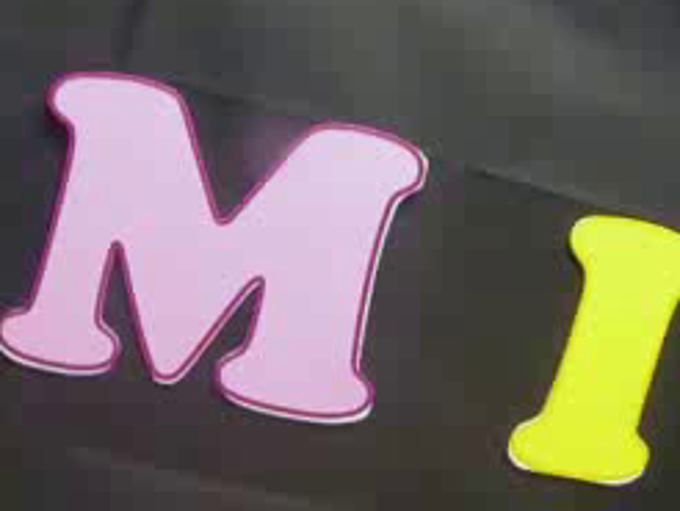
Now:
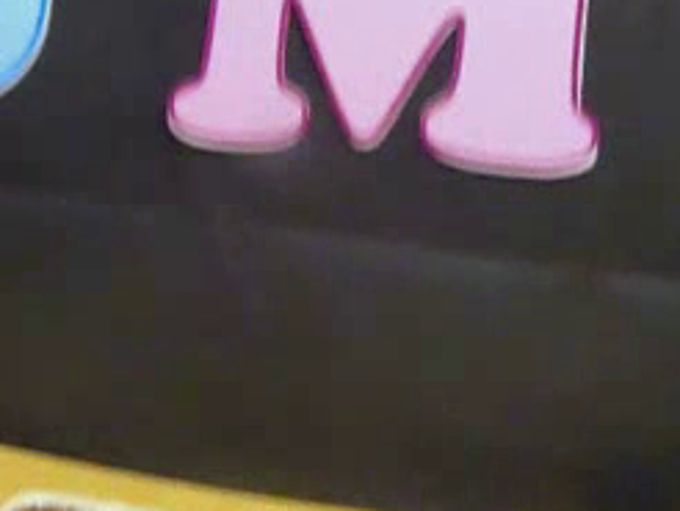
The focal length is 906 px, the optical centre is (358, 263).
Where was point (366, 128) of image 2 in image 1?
[168, 367]
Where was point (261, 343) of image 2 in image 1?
out of view
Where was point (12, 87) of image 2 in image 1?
out of view
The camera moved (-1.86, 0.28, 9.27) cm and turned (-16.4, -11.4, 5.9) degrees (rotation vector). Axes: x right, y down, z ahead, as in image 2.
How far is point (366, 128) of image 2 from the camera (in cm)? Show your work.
In image 1: (168, 367)
Lens distortion: too large to triangulate
Estimated depth ≈ 69.8 cm
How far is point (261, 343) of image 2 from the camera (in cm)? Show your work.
In image 1: out of view, so can't triangulate
Estimated depth ≈ 76.4 cm
